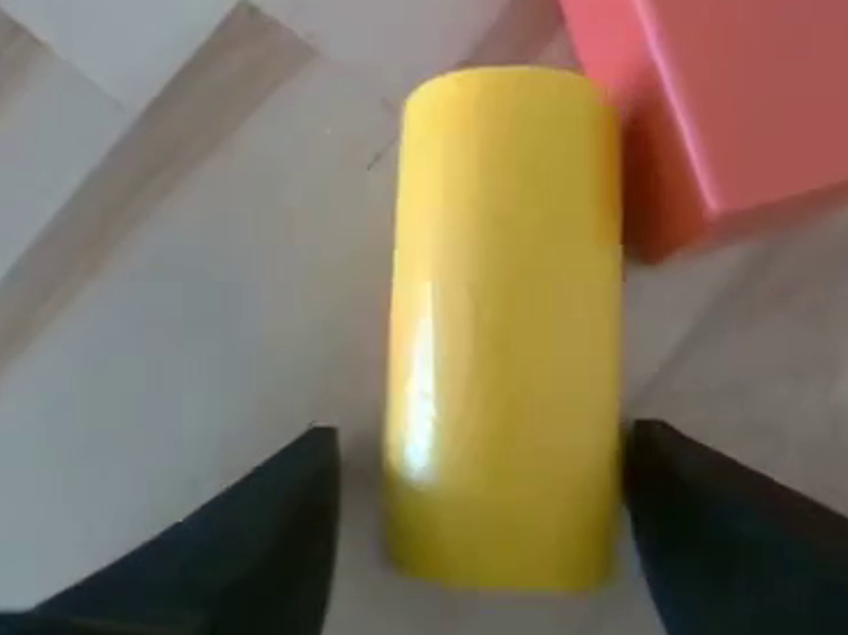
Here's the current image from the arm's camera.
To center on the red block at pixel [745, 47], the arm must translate right.
